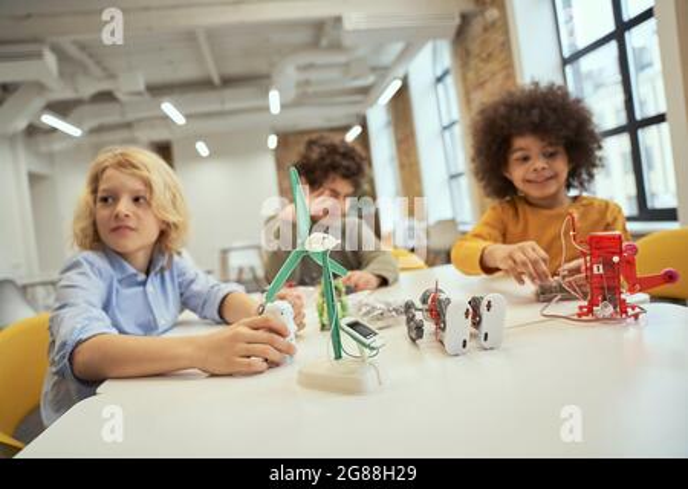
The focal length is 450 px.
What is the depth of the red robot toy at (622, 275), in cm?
54.0
